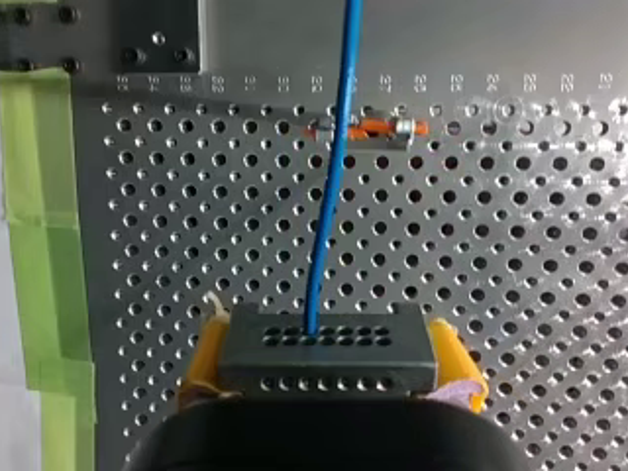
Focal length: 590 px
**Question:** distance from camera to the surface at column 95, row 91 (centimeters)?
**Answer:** 36.9 centimeters or so.

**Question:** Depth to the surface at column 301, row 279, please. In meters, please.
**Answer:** Looks like 0.372 meters.

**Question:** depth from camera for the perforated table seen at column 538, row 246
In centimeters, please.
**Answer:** That's 35.0 centimeters.

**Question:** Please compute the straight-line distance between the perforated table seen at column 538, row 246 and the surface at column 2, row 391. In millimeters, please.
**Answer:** ~375 millimeters

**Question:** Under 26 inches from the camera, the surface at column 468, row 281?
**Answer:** yes

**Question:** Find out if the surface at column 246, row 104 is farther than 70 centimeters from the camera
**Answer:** no

